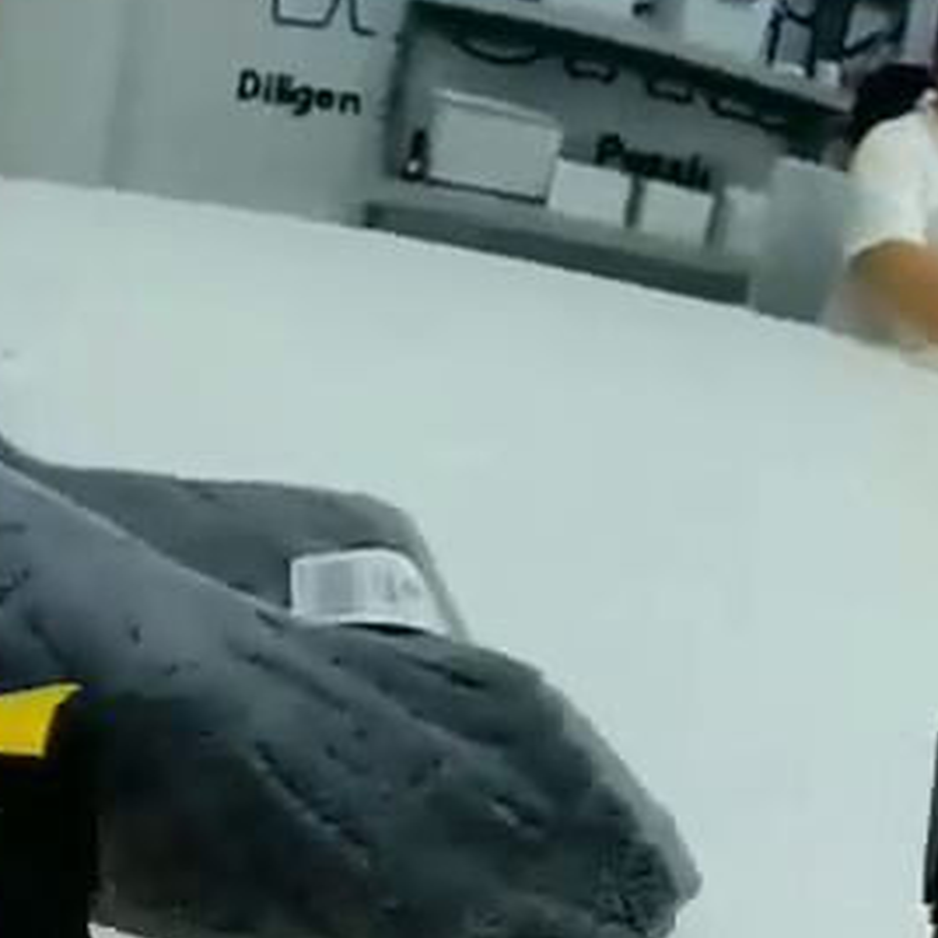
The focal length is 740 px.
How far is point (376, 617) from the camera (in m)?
0.21
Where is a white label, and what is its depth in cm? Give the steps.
Location: (355, 586)
Edges: (290, 580), (433, 593)
Size in pixels = √((433 - 290)² + (593 - 580)²) = 144 px
Physical size ≈ 4.6 cm
Depth = focal length × physical size / size in pixels = 740 × 4.6 / 144 = 23.6 cm
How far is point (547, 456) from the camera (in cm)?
38.1
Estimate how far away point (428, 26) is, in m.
2.34
